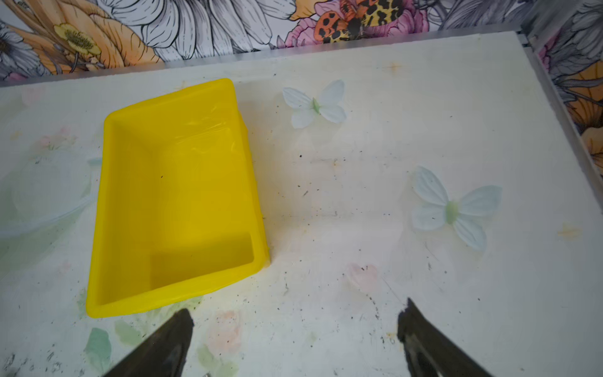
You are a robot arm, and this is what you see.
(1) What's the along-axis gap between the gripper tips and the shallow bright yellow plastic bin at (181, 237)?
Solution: about 17.7 cm
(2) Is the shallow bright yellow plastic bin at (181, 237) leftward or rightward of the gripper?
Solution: left
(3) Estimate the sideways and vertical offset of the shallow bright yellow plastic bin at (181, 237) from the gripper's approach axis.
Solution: left 15.6 cm / down 8.9 cm
